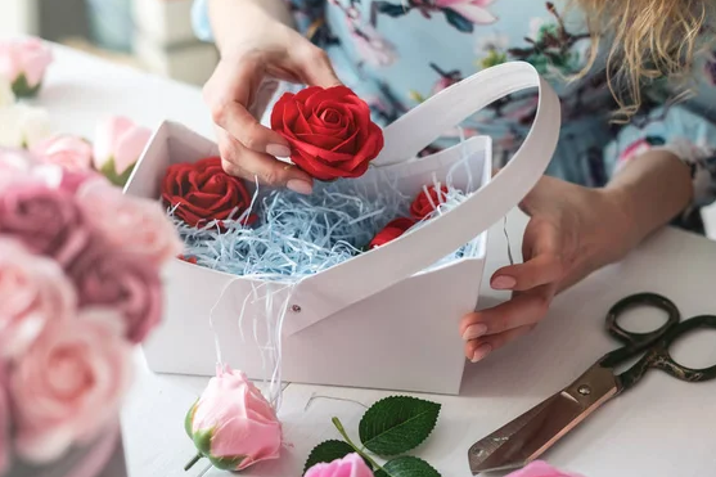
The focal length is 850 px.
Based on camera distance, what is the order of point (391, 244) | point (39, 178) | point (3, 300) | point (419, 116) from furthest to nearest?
point (419, 116)
point (391, 244)
point (39, 178)
point (3, 300)

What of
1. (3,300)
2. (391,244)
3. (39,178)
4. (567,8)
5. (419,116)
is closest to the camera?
(3,300)

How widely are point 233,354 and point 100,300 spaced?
0.29 m

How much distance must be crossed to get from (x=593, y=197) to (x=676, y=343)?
0.44ft

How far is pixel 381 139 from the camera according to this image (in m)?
0.51

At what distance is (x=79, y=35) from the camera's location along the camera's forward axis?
1797 mm

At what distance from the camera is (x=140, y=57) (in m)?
1.72

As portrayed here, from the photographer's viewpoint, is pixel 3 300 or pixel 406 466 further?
pixel 406 466

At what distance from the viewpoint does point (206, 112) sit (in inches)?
32.3

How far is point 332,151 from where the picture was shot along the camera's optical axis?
500mm

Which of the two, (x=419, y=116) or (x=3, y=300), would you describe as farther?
(x=419, y=116)

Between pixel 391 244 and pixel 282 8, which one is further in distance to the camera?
pixel 282 8

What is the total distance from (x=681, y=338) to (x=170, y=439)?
0.35 meters

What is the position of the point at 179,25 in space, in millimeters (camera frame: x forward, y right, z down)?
(1595, -336, -401)

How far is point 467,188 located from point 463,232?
4.8 inches

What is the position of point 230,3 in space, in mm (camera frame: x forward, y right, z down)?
(767, -115, -213)

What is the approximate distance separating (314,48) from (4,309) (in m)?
0.44

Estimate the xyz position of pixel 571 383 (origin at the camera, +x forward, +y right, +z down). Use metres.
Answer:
(0.54, 0.14, 0.09)

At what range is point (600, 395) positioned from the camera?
0.53m

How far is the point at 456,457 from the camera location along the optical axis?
496 millimetres

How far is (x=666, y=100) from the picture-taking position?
0.78m

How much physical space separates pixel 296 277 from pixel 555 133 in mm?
175

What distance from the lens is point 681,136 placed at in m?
0.77
